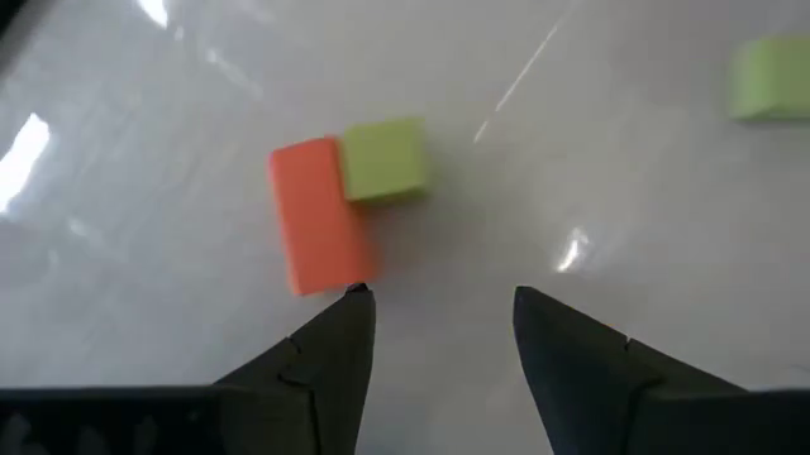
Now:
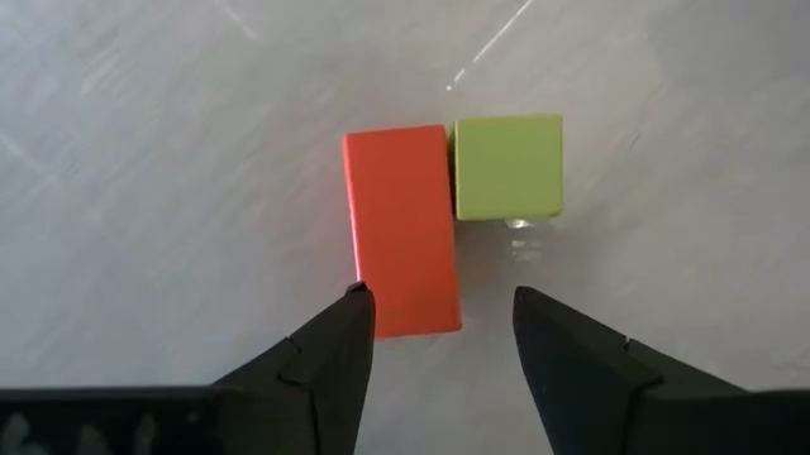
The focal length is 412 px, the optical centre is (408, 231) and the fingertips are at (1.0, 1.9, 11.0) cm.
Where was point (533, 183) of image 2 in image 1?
[401, 169]
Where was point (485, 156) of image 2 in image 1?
[365, 153]
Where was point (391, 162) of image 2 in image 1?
[302, 167]
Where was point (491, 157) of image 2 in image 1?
[370, 154]
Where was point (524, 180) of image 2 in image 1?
[394, 167]
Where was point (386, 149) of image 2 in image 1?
[298, 158]
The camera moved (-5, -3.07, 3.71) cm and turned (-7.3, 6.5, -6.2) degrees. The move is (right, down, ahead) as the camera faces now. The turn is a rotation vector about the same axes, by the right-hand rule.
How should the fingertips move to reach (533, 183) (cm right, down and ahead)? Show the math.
Same point in image 1: (401, 169)
Lens distortion: small
Without the rotation = (401, 169) rotated by (7.3, -6.5, 6.2) degrees = (363, 110)
Parallax in x = 363 − 533 = -170 px
Pixels from centre = 363 − 408 = -45 px
Depth = (focal length × move right − pixels from centre × move ahead) / parallax = (412 × (-5) − (-45) × 3.71) / (-170) = (-2060 − (-166.95)) / (-170) = -1893.05 / (-170) = 11.1 cm
Right of the camera = (x − centre x) × depth / focal length = (533 − 408) × 11.1 / 412 = 3.4 cm
Down from the camera = (y − centre y) × depth / focal length = (183 − 231) × 11.1 / 412 = -1.3 cm
From the fingertips = (right, down, depth) − fingertips = (3.4, -1.3, 11.1) − (1.0, 1.9, 11.0) = (2.4, -3.2, 0.1) cm
Would closing now pinch that exact spot? no
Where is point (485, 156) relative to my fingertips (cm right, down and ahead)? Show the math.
Same point in image 1: (365, 153)
Lens distortion: small
Without the rotation = (365, 153) rotated by (7.3, -6.5, 6.2) degrees = (327, 88)
Parallax in x = 327 − 485 = -158 px
Pixels from centre = 327 − 408 = -81 px
Depth = (focal length × move right − pixels from centre × move ahead) / parallax = (412 × (-5) − (-81) × 3.71) / (-158) = (-2060 − (-300.51)) / (-158) = -1759.49 / (-158) = 11.1 cm
Right of the camera = (x − centre x) × depth / focal length = (485 − 408) × 11.1 / 412 = 2.1 cm
Down from the camera = (y − centre y) × depth / focal length = (156 − 231) × 11.1 / 412 = -2.0 cm
From the fingertips = (right, down, depth) − fingertips = (2.1, -2.0, 11.1) − (1.0, 1.9, 11.0) = (1.1, -3.9, 0.1) cm
Would closing now pinch that exact spot? no
